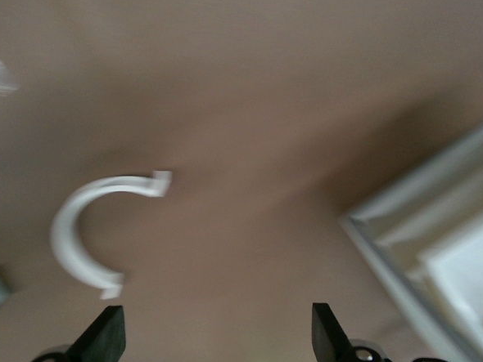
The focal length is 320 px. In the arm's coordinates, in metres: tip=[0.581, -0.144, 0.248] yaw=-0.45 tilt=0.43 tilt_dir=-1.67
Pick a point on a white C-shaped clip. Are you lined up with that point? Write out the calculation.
White C-shaped clip: at (64, 231)
Where the gripper would land: (197, 145)
Offset right in the image ≈ -0.174 m
Offset up in the image ≈ -0.093 m
Image right, in the arm's axes = (cos(yaw), sin(yaw)) = (cos(-0.45), sin(-0.45)) = (0.900, -0.435)
Image up, in the arm's axes = (-sin(yaw), cos(yaw)) = (0.435, 0.900)
Move = offset right × image right + offset up × image up = -0.174 × (0.900, -0.435) + (-0.093) × (0.435, 0.900) = (-0.197, -0.008) m
New position = tip + move = (0.581, -0.144) + (-0.197, -0.008) = (0.384, -0.152) m
Distance to move = √((-0.197)² + (-0.008)²) = 0.197 m
Lined up (within 0.02 m)? 0.197 ≥ 0.02, so no
